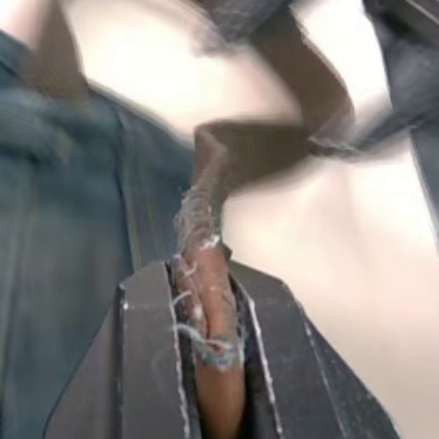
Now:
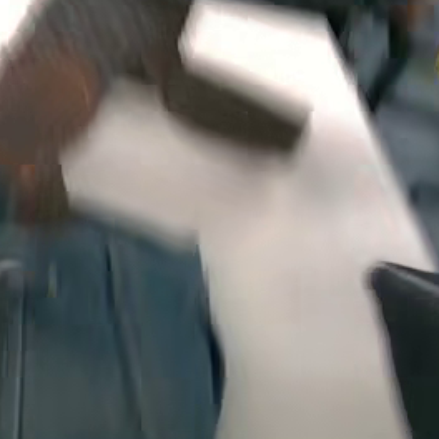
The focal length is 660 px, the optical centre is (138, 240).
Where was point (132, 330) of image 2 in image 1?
[133, 208]
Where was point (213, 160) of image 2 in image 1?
[227, 72]
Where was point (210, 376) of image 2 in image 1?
hidden
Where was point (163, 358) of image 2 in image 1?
[161, 240]
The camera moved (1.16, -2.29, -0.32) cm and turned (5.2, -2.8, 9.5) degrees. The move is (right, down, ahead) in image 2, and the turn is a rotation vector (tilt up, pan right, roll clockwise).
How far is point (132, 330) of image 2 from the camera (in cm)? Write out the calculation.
Match in image 1: (133, 208)
Lens distortion: small
Without the rotation = (133, 208) rotated by (-5.2, 2.8, -9.5) degrees = (165, 266)
Disparity in y = 266 - 330 = -64 px
Pixels from centre = 266 - 240 = 26 px
Depth = (focal length * move down - pixels from centre * move ahead) / disparity = (660 * (-2.29) - 26 * (-0.32)) / (-64) = (-1511.4 - (-8.32)) / (-64) = -1503.08 / (-64) = 23.5 cm
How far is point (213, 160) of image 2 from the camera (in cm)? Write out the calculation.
Match in image 1: (227, 72)
Lens distortion: small
Without the rotation = (227, 72) rotated by (-5.2, 2.8, -9.5) degrees = (234, 119)
Disparity in y = 119 - 160 = -41 px
Pixels from centre = 119 - 240 = -121 px
Depth = (focal length * move down - pixels from centre * move ahead) / disparity = (660 * (-2.29) - (-121) * (-0.32)) / (-41) = (-1511.4 - 38.72) / (-41) = -1550.12 / (-41) = 37.8 cm
